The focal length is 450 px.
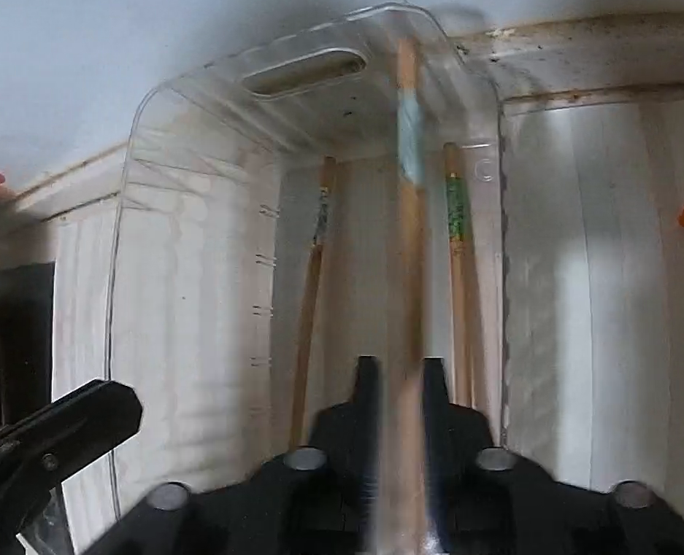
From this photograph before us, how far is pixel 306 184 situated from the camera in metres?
0.24

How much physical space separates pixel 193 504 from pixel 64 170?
29.4cm

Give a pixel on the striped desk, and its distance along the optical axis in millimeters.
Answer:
(656, 270), 161 millimeters

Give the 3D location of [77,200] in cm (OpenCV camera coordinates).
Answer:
(-23.0, -6.2, 33.7)

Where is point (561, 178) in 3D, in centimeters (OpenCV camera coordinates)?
(10.0, -4.6, 18.7)

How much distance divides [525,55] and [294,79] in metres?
0.10

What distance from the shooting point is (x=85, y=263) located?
0.38m

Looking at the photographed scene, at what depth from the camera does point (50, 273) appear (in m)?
0.42

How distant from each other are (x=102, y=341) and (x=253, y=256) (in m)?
0.20

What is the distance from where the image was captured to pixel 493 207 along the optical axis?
0.20 meters

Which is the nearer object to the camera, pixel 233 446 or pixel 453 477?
pixel 453 477

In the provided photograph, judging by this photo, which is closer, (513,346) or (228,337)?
(513,346)

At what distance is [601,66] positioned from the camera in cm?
15.4

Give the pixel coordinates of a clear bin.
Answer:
(196, 169)

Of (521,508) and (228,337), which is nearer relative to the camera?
(521,508)

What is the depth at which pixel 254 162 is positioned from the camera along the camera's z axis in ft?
0.80

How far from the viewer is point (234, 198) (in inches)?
9.78

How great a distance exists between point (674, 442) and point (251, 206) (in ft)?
0.81

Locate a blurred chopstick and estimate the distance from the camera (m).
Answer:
(411, 228), 0.121 m

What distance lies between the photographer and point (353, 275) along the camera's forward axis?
9.12 inches
